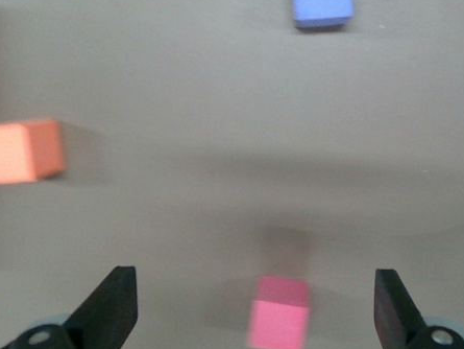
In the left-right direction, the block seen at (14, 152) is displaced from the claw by 29 centimetres to the left.
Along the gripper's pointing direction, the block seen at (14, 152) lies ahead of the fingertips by 28 centimetres.
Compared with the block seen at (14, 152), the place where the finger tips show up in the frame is lower.
